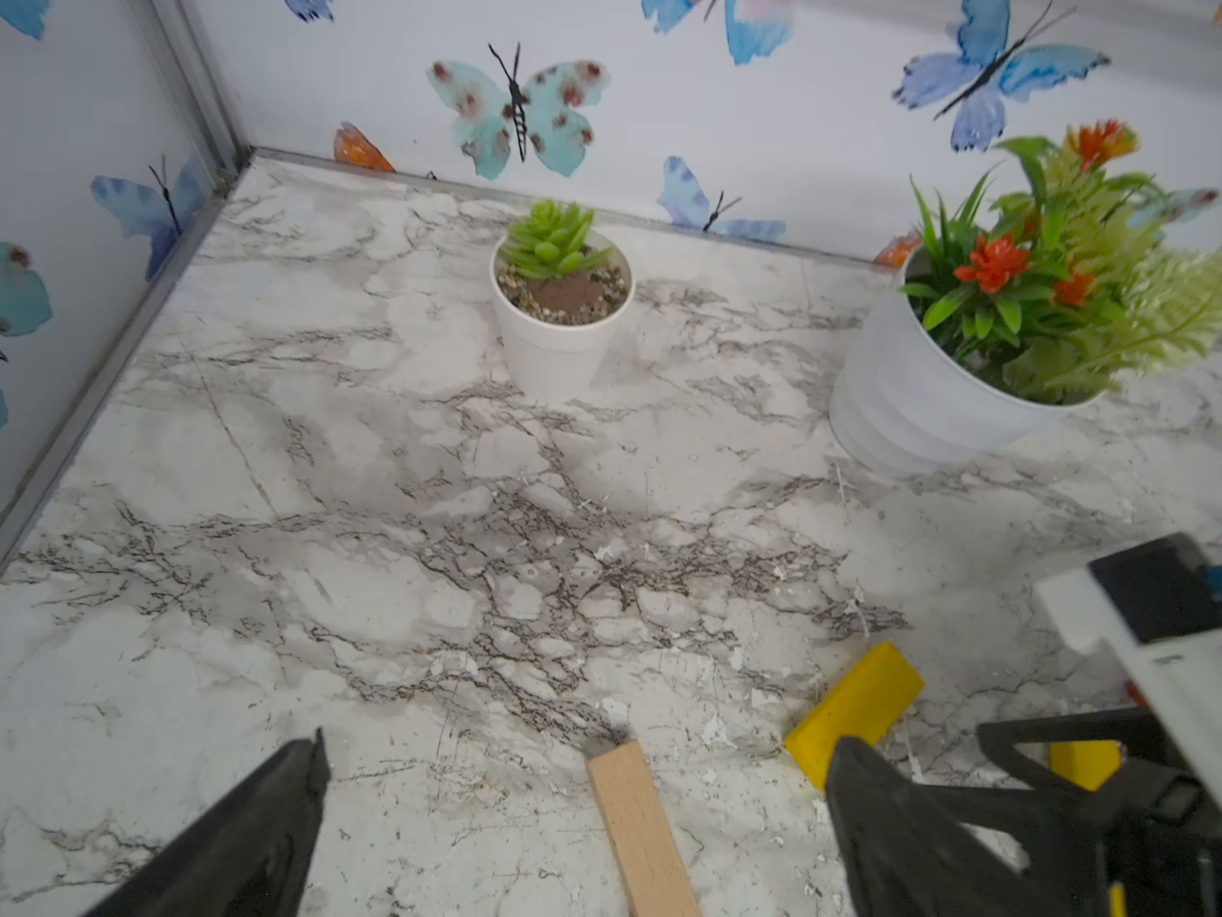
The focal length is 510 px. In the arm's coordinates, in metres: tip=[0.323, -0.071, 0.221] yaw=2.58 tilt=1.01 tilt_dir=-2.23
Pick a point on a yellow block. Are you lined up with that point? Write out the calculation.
Yellow block: at (871, 698)
Spot straight below the gripper: (507, 779)
Offset right in the image ≈ 0.209 m
Offset up in the image ≈ 0.037 m
Image right, in the arm's axes = (cos(yaw), sin(yaw)) = (cos(2.58), sin(2.58)) = (-0.846, 0.533)
Image up, in the arm's axes = (-sin(yaw), cos(yaw)) = (-0.533, -0.846)
Move = offset right × image right + offset up × image up = 0.209 × (-0.846, 0.533) + 0.037 × (-0.533, -0.846) = (-0.197, 0.080) m
Target = tip + move = (0.323, -0.071) + (-0.197, 0.080) = (0.126, 0.009) m
Distance to move = √((-0.197)² + 0.080²) = 0.213 m
Lined up (within 0.02 m)? 0.213 ≥ 0.02, so no
